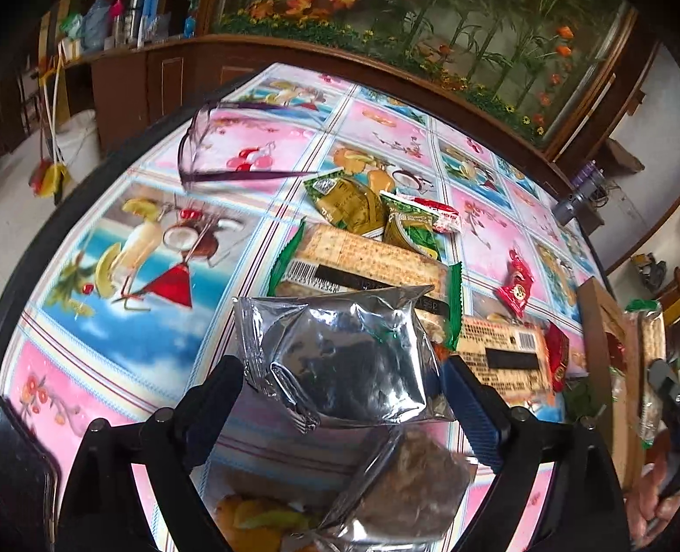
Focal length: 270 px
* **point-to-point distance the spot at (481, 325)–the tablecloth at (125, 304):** 21.7 cm
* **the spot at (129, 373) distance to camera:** 9.7 cm
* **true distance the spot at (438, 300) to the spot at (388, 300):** 5.0 cm
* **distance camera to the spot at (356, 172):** 24.1 cm
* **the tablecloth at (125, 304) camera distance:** 11.5 cm
